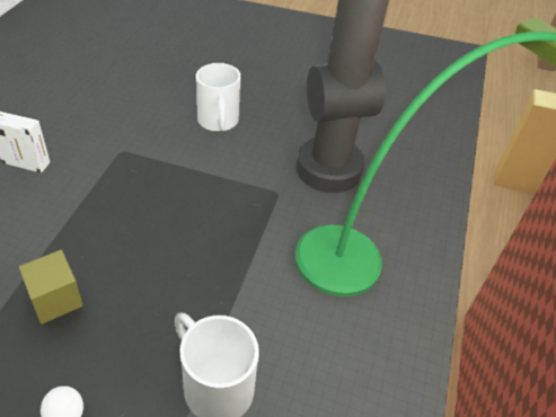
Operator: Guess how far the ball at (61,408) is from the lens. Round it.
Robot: ~22 in
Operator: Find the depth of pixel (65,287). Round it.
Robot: ~25 in
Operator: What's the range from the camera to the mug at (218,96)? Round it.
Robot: ~34 in
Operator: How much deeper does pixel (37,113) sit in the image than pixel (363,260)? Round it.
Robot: ~7 in
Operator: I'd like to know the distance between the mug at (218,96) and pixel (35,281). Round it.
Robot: ~16 in
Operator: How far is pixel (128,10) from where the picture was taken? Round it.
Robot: ~47 in
